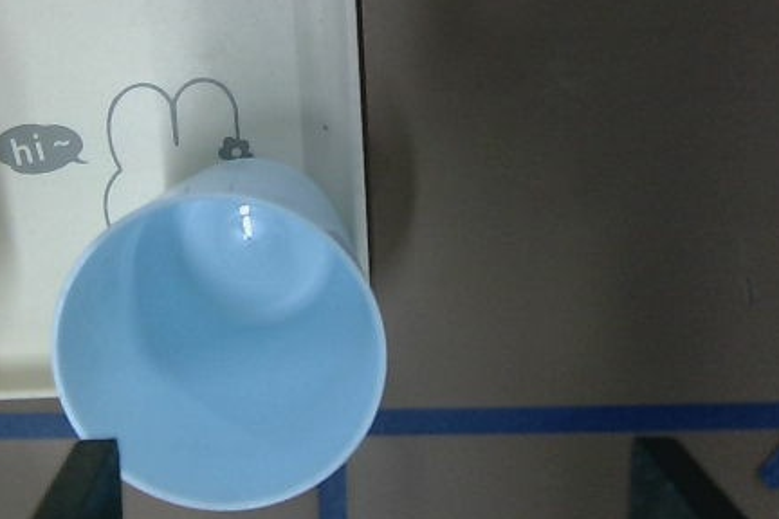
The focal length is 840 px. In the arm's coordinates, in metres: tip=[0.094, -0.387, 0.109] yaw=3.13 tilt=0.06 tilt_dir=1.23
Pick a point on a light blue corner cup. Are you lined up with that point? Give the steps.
Light blue corner cup: pixel (222, 355)
Spot straight below the gripper: (376, 382)
Error right in the picture ≈ -0.044 m
Error up in the picture ≈ -0.018 m, ignoring height (the point only appears above the landing spot because of the viewpoint)
Picture right, in the arm's axes = (cos(yaw), sin(yaw)) = (cos(3.13), sin(3.13)) = (-1.000, 0.012)
Picture up, in the arm's axes = (-sin(yaw), cos(yaw)) = (-0.012, -1.000)
Move = error right × picture right + error up × picture up = -0.044 × (-1.000, 0.012) + (-0.018) × (-0.012, -1.000) = (0.044, 0.017) m
Target = tip + move = (0.094, -0.387) + (0.044, 0.017) = (0.138, -0.370) m
Distance to move = √(0.044² + 0.017²) = 0.047 m
Lined up (within 0.02 m)? 0.047 ≥ 0.02, so no
